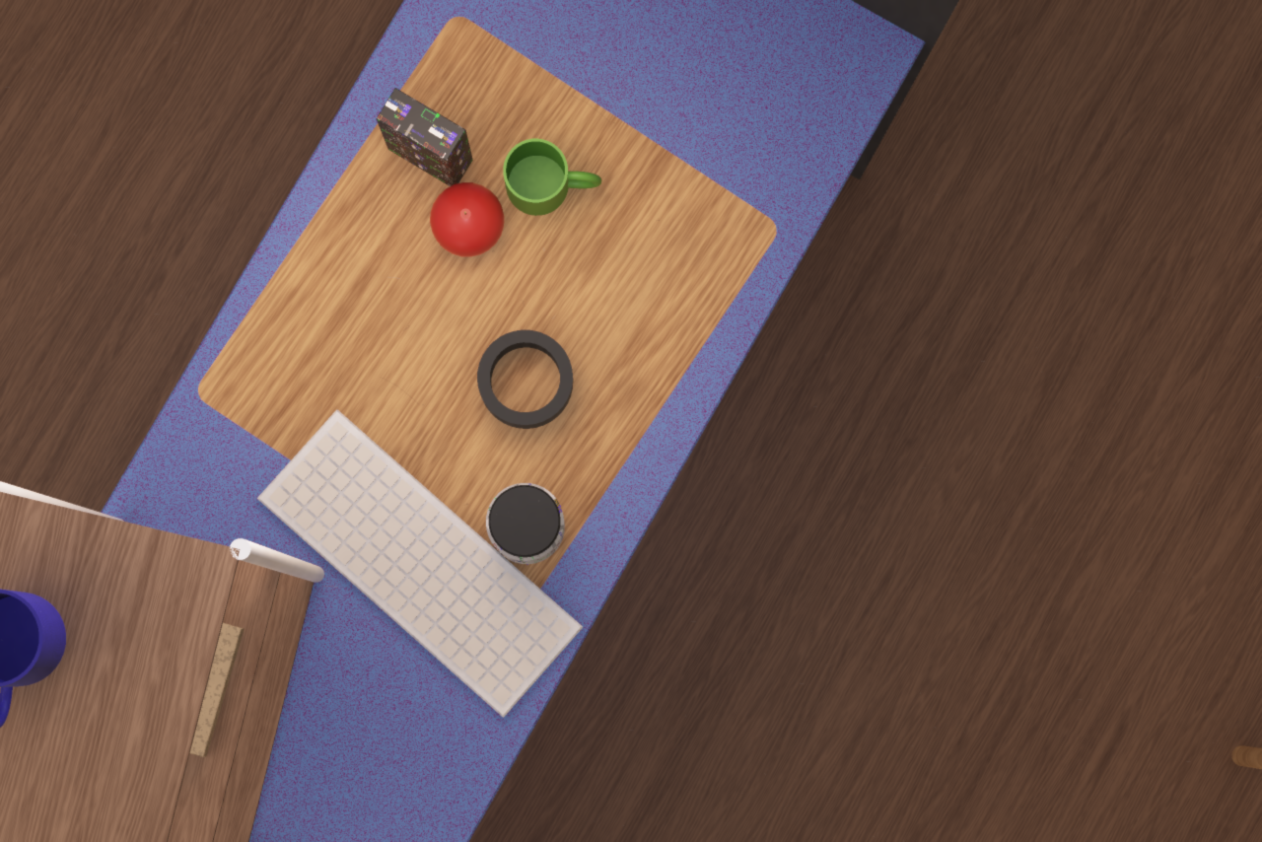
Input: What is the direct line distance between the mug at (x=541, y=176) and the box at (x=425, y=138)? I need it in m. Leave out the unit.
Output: 0.20
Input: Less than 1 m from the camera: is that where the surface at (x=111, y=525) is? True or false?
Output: False
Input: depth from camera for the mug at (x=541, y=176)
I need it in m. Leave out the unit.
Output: 2.96
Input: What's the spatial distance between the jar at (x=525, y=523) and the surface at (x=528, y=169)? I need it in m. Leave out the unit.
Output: 0.41
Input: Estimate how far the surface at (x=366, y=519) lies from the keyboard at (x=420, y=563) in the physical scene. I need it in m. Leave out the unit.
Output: 0.08
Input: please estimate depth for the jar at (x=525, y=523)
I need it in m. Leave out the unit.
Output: 2.81
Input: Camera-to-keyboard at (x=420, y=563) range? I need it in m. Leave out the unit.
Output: 2.91
